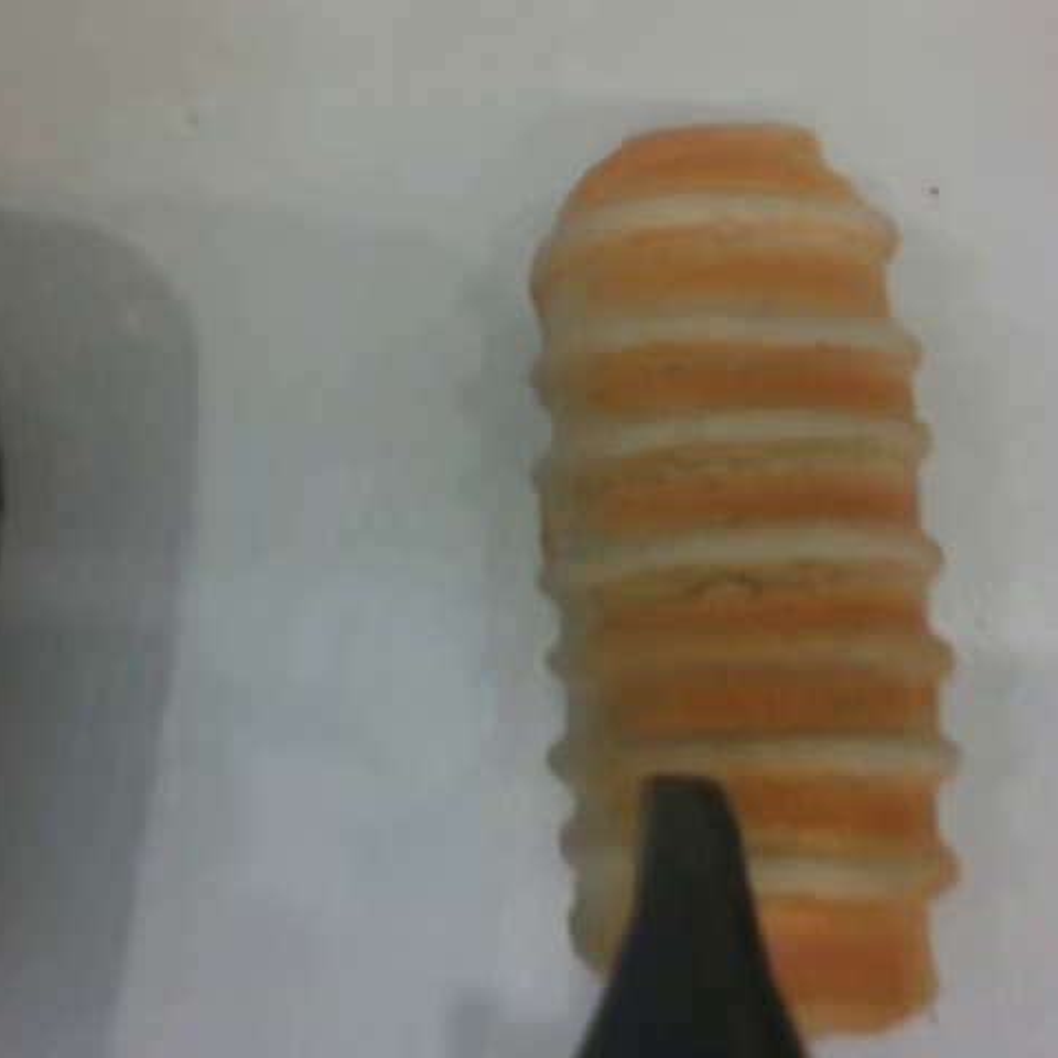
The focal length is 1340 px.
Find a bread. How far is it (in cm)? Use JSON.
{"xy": [735, 508], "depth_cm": 21.0}
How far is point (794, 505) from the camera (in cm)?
21.1
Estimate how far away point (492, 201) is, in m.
0.268
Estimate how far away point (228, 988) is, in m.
0.236
